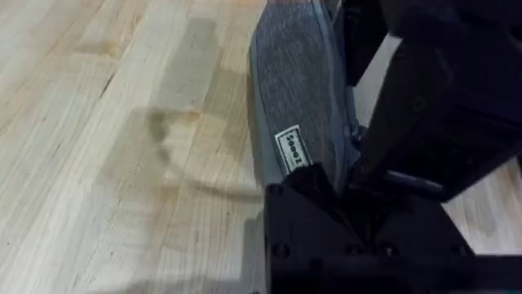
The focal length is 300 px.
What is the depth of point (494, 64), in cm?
8.2
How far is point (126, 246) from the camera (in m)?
0.212
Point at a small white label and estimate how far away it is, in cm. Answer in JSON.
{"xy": [291, 150], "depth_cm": 21.8}
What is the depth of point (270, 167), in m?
0.226
